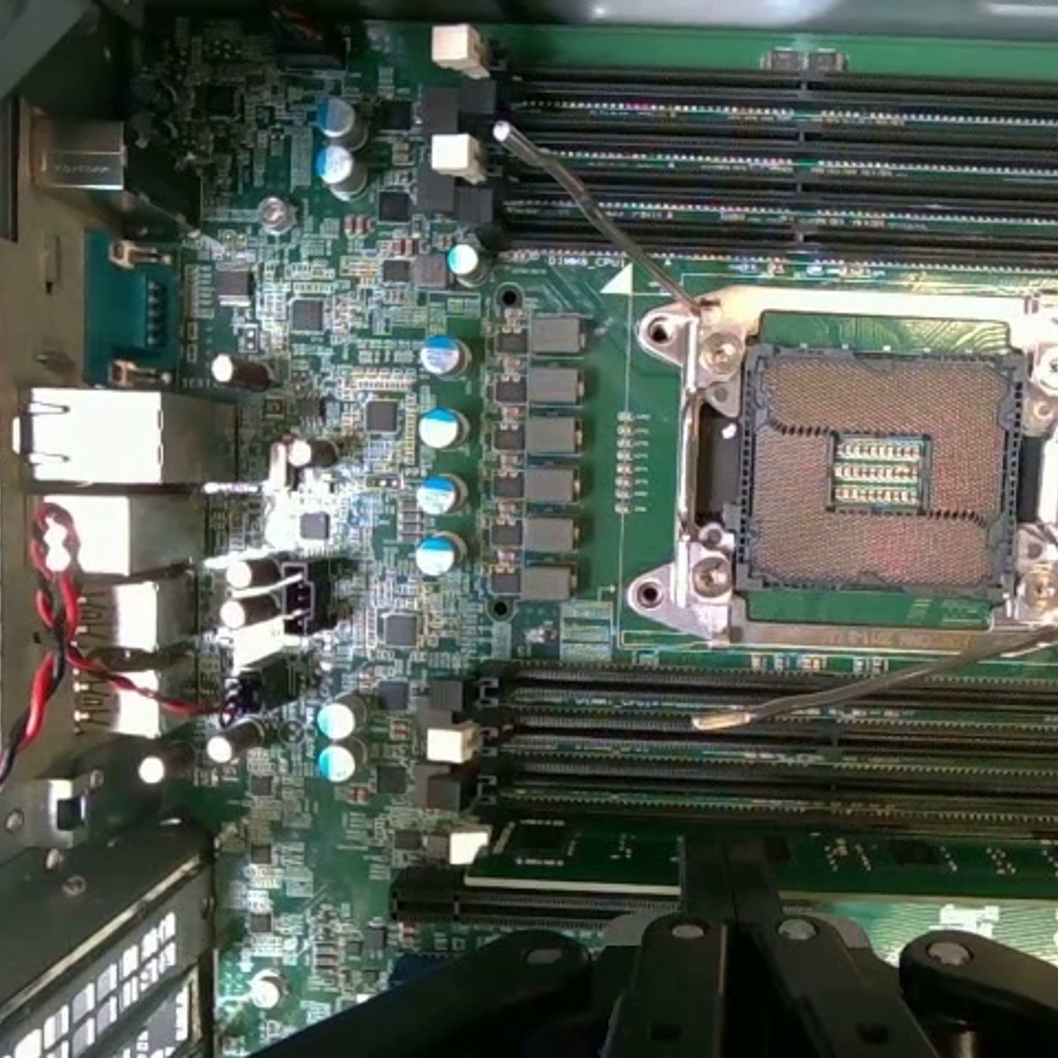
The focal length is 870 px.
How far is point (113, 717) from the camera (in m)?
0.175
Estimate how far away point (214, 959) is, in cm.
19.5
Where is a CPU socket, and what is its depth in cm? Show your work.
Position in the image: (920, 472)
Endpoints: (878, 649), (891, 294)
Span in pixels = sqrt((891 - 878)^2 + (649 - 294)^2) = 355 px
Actual span: about 7.5 cm
Depth = focal length * actual span / span in pixels = 870 * 7.5 / 355 = 18.4 cm
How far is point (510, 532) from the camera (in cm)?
18.7
